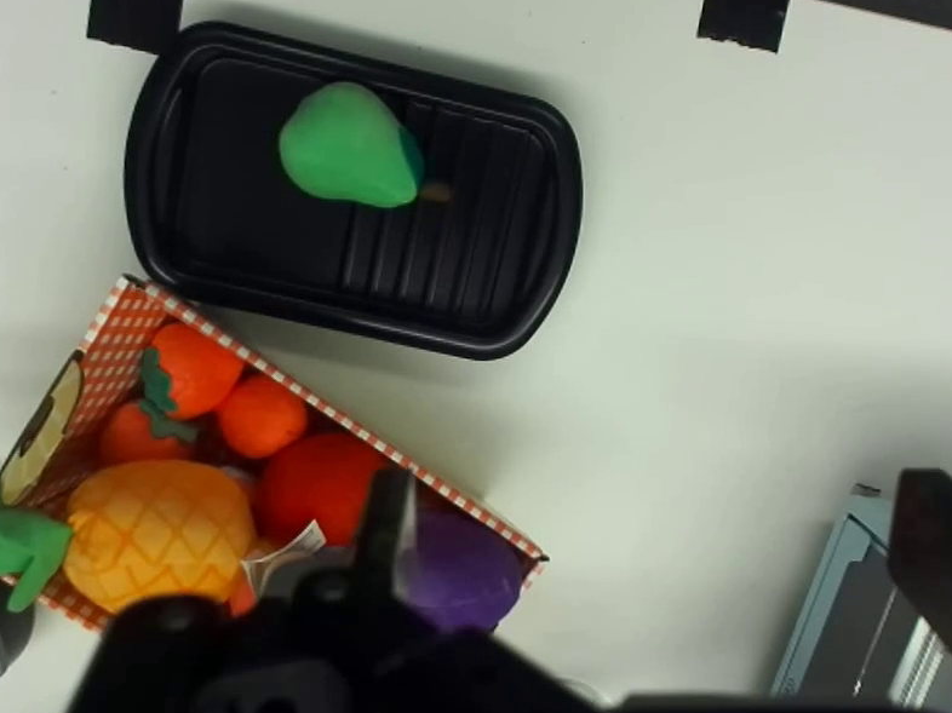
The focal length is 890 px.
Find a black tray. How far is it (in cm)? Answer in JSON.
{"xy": [499, 292], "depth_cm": 53.6}
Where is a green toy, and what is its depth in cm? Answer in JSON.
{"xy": [348, 147], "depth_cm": 47.3}
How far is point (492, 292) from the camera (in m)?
0.536
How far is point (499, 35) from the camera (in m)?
0.514
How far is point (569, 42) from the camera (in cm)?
51.7
